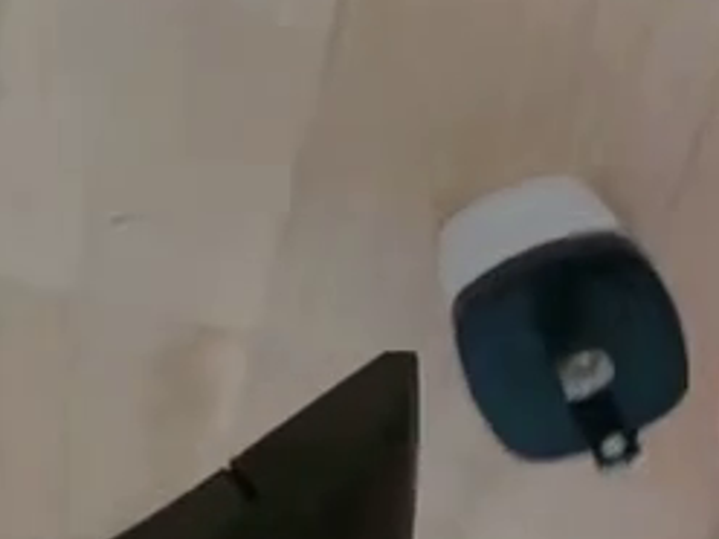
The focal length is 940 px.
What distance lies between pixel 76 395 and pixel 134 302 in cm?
1.9

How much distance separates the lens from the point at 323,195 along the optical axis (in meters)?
0.15

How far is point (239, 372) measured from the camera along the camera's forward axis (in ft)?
0.52

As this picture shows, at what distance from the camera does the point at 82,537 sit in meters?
0.17

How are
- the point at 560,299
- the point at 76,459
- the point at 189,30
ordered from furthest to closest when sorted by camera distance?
the point at 76,459
the point at 189,30
the point at 560,299

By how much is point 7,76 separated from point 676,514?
13.4 centimetres

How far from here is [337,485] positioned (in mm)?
73

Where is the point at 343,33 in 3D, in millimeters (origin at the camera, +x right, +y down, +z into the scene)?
(-2, -34, 136)

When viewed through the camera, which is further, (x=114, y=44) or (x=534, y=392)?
(x=114, y=44)

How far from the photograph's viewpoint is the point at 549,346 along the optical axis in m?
0.11

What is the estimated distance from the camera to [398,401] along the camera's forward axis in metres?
0.09

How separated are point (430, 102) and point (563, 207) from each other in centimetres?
2.6

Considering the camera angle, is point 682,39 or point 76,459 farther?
point 76,459

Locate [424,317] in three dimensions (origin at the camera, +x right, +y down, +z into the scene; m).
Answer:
(0.011, 0.008, 0.154)

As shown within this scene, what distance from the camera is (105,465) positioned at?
16.4 centimetres

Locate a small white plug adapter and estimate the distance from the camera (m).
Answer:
[549,328], 0.113 m

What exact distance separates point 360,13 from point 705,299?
7.4cm

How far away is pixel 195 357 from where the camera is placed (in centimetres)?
15.6
